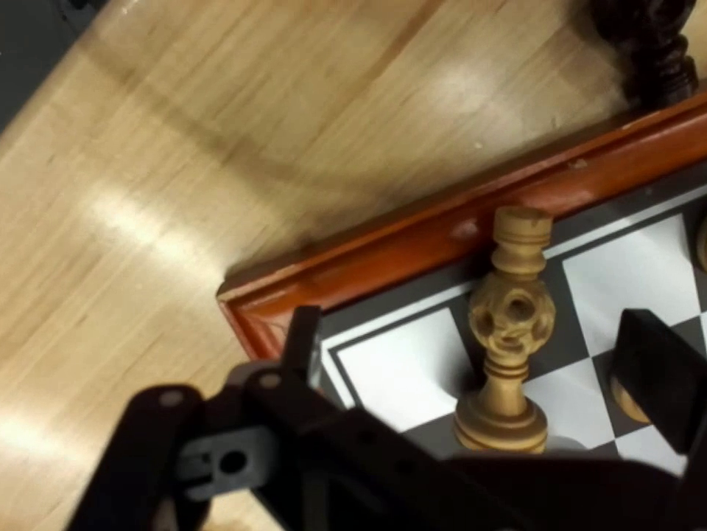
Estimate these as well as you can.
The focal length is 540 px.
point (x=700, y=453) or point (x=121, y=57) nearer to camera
point (x=700, y=453)
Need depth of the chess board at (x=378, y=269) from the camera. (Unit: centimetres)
17.2 centimetres
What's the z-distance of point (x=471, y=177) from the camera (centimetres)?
17.6 centimetres
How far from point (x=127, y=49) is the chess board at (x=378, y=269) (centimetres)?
9.8 centimetres
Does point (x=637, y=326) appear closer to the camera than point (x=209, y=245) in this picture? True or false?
true
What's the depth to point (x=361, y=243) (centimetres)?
17.4 centimetres
